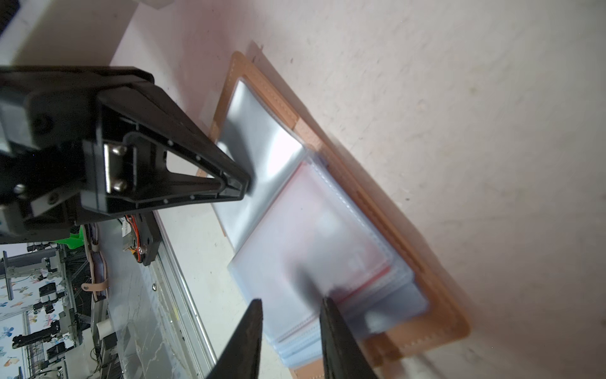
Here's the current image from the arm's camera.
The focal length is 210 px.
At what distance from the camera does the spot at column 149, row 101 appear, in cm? That's 11.3 cm.
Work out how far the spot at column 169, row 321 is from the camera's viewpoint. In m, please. 0.269 m from the camera.
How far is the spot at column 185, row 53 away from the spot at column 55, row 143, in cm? It's about 12.6 cm.
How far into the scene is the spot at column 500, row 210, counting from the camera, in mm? It's roughly 64 mm from the lens.
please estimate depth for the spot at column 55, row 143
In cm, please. Close to 8.6 cm.
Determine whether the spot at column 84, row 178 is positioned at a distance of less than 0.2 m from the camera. yes
